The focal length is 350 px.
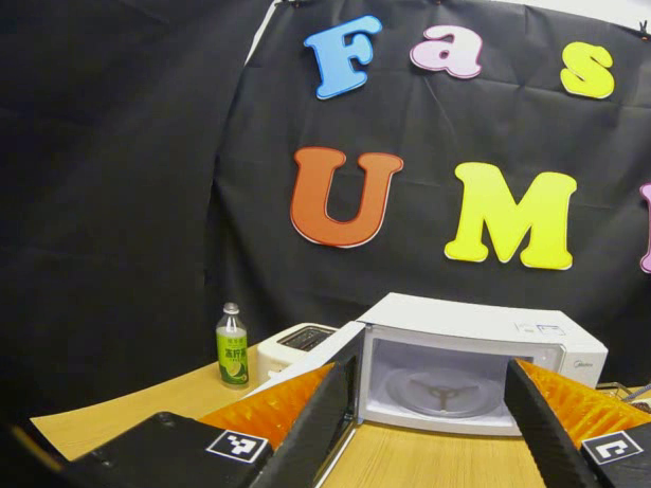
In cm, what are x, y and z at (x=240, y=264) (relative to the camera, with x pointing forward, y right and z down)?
(103.0, -26.6, 7.2)

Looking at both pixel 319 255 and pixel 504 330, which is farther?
pixel 319 255

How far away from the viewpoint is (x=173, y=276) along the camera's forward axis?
3.096 feet

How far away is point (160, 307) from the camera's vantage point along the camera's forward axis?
2.998 ft

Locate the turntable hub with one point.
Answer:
[440, 390]

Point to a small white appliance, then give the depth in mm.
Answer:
(299,343), 604 mm

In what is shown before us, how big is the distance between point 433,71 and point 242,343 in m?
0.949

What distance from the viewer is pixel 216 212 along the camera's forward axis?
1.041m

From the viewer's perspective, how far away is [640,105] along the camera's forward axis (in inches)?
23.74

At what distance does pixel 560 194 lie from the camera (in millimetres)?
724

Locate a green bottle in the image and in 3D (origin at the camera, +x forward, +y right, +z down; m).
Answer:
(229, 346), at (0.616, -0.199, 0.221)

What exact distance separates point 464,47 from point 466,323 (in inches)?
35.89

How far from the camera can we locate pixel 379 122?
0.901m

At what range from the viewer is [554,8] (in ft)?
2.291

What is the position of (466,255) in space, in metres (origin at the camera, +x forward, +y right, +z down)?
(0.809, 0.356, 0.037)

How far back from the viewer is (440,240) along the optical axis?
835 mm

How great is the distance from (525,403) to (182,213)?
3.288ft

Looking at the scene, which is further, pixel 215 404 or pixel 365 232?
pixel 365 232

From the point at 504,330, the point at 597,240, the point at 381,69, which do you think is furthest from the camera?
the point at 381,69

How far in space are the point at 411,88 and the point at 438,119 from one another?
0.142 m
